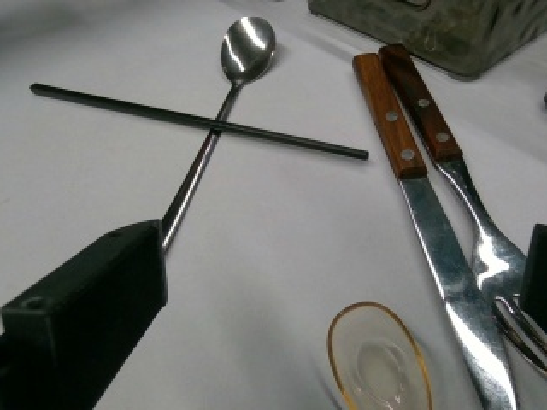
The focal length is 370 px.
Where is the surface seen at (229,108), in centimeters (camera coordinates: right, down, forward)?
(-2.5, -5.6, 22.0)

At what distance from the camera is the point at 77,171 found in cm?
20.7

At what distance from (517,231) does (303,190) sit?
89mm

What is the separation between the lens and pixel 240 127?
0.202 m

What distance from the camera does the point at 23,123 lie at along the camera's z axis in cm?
24.8

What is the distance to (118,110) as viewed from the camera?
23.7cm

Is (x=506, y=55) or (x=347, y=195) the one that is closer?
(x=347, y=195)

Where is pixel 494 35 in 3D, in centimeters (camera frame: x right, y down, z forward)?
(11.5, -8.9, 18.4)

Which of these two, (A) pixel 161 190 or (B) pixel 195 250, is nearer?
(B) pixel 195 250

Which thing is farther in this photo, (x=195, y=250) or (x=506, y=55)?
(x=506, y=55)

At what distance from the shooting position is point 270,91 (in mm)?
224

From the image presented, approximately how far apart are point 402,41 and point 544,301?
188mm

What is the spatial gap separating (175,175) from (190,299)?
7.2 cm

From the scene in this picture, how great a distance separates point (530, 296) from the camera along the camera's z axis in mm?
81

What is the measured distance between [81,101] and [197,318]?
18.3cm

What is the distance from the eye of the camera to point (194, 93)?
9.35 inches

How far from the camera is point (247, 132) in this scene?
7.87 inches
